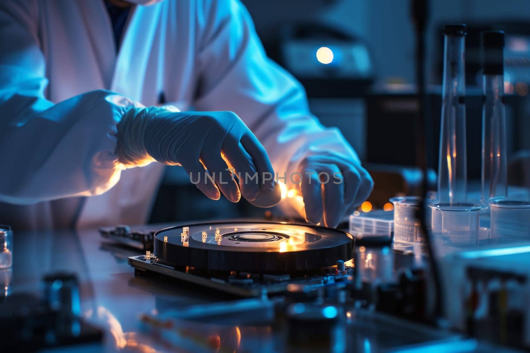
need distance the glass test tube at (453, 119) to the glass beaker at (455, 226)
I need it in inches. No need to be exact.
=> approx. 6 inches
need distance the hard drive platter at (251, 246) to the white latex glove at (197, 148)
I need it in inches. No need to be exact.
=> approx. 7 inches
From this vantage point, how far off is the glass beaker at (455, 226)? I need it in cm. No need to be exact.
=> approx. 94 centimeters
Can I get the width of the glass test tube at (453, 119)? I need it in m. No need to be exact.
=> approx. 0.03 meters
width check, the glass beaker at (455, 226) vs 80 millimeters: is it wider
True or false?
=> false
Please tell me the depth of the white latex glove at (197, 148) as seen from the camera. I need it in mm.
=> approx. 994 millimeters
